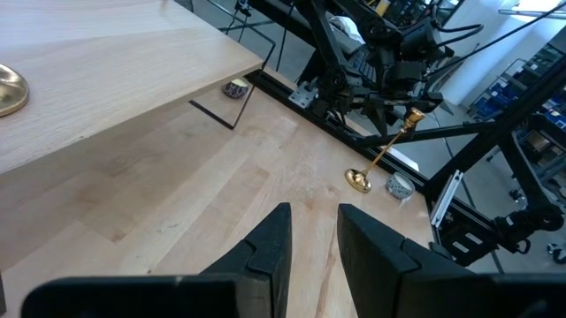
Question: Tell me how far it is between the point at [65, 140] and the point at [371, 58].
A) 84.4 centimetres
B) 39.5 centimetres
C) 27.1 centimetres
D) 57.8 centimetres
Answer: D) 57.8 centimetres

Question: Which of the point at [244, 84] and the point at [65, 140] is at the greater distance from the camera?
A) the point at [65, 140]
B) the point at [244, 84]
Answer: B) the point at [244, 84]

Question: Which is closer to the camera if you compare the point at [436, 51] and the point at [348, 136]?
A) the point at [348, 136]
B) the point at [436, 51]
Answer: B) the point at [436, 51]

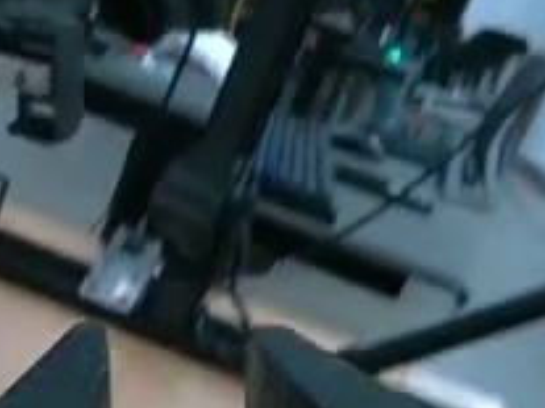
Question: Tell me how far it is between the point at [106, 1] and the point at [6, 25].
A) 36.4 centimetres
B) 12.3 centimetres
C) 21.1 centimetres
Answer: B) 12.3 centimetres

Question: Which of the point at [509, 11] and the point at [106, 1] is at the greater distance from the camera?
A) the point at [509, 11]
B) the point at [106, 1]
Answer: A) the point at [509, 11]

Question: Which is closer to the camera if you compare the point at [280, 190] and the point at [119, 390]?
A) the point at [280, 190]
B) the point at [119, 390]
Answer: B) the point at [119, 390]

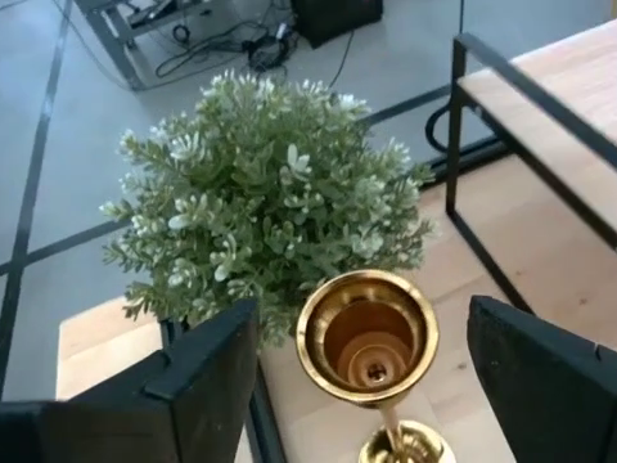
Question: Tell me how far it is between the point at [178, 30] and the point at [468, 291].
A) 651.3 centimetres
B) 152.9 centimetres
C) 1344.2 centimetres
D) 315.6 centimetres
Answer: D) 315.6 centimetres

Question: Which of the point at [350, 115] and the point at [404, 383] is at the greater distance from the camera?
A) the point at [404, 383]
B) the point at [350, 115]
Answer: B) the point at [350, 115]

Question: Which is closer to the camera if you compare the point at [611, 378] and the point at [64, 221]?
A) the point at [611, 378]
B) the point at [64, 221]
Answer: A) the point at [611, 378]

